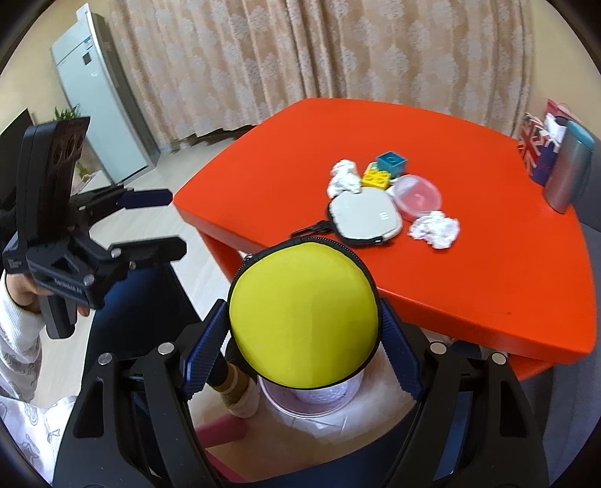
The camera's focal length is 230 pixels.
[request] For the log: distance between the spot at x=146, y=75 and the spot at x=440, y=356? [m] Just the number.
[reply] 2.104
[request] Point to a yellow pouch, then give the depth in m.
[reply] x=303, y=315, 0.095 metres
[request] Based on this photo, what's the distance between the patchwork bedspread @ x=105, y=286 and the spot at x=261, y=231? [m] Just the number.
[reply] can't see any patchwork bedspread
[request] How far is it from the spot at x=357, y=273 over to the spot at x=322, y=197? [m] Just the number.
[reply] 0.213
